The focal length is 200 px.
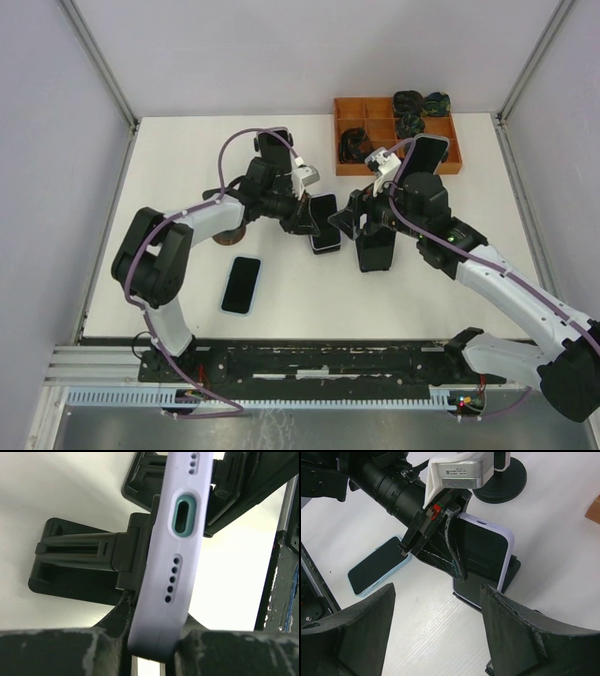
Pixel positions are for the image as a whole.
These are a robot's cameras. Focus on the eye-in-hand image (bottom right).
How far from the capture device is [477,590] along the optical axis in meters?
0.278

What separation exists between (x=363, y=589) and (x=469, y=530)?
0.296 metres

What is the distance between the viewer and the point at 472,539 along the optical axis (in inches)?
9.16

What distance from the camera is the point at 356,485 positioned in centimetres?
24.6

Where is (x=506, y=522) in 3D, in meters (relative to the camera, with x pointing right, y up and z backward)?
(0.109, 0.081, -0.399)

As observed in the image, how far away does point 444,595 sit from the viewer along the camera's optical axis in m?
0.381

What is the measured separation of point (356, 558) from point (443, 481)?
36.0 centimetres

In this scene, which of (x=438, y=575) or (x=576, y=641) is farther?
(x=438, y=575)

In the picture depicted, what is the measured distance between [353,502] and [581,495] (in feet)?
1.739

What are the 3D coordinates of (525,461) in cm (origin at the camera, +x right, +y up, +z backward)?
(15.8, 21.7, -43.6)

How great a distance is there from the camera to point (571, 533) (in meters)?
0.361

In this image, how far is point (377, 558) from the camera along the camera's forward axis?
43.7 centimetres

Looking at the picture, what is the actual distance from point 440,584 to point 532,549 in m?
0.180

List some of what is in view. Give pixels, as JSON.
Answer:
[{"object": "black phone stand", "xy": [512, 569]}]

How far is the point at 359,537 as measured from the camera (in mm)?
489

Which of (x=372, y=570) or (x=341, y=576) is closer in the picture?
(x=372, y=570)

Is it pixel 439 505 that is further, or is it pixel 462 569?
pixel 462 569

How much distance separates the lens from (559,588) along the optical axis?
0.335 meters
